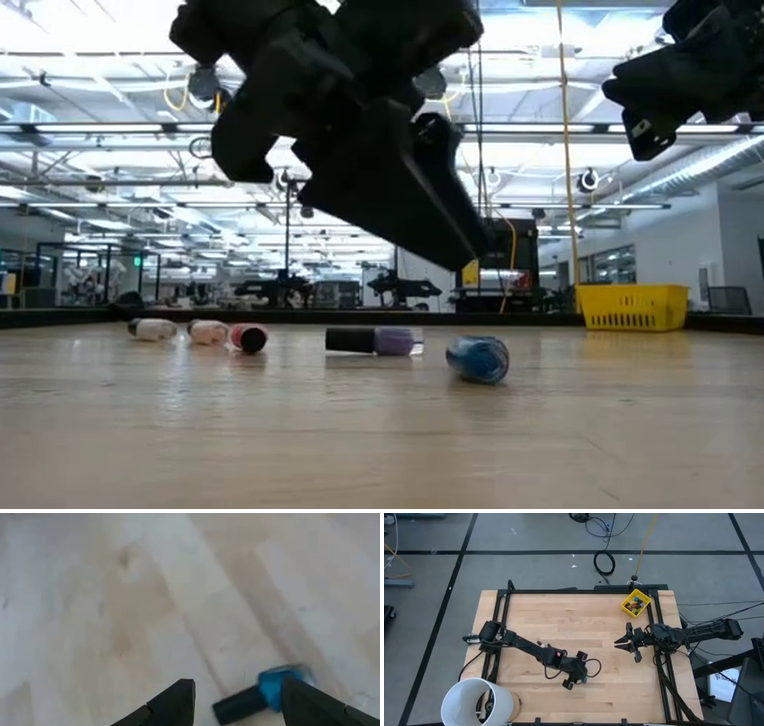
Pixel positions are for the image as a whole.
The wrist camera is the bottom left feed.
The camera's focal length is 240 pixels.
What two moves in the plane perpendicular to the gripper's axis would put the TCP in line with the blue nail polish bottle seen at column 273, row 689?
Slide 2.5 centimeters to the right and 2.1 centimeters down.
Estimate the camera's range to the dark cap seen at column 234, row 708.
About 14.7 centimeters from the camera.
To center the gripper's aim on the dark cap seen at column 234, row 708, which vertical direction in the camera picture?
Down in the wrist-cam view.
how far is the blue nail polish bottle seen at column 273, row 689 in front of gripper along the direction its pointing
It's 2.9 centimeters.
